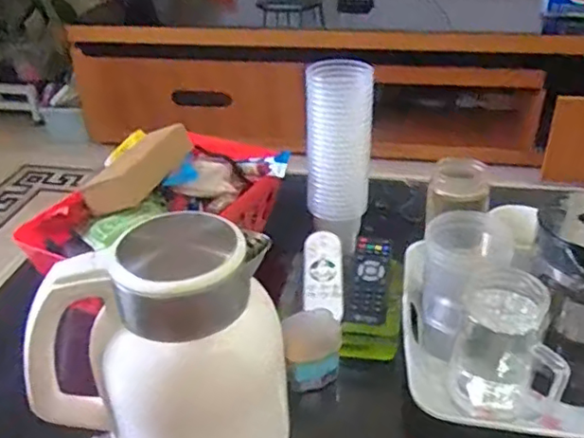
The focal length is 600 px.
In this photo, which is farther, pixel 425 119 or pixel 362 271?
pixel 425 119

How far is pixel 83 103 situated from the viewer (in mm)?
1941

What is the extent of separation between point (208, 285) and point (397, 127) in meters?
1.53

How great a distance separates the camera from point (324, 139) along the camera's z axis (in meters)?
0.73

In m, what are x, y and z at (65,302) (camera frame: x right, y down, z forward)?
(-0.173, 0.064, 0.457)

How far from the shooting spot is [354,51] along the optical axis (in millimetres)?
1944

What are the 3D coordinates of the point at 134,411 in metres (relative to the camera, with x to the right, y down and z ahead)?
(-0.125, 0.154, 0.477)

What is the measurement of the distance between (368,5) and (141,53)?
736 millimetres

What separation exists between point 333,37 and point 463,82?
43.6 centimetres

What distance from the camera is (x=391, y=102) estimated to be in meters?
1.87

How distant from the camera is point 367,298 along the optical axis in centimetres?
68.4

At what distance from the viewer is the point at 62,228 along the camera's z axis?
0.73 m

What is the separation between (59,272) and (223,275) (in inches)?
5.02

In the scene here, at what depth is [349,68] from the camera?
27.13 inches

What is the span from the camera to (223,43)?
1.86 meters

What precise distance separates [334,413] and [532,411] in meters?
0.20

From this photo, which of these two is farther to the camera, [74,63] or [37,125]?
[37,125]

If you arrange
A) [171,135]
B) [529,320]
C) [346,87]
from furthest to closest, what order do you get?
[171,135]
[346,87]
[529,320]

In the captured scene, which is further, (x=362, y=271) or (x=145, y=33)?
(x=145, y=33)

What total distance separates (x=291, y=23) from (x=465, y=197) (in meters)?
1.46

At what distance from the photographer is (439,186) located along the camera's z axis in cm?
65.3

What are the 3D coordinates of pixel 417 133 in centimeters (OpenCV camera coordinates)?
(39.7, -27.0, 187.4)

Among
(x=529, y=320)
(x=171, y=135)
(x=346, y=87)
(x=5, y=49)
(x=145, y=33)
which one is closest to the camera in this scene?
(x=529, y=320)
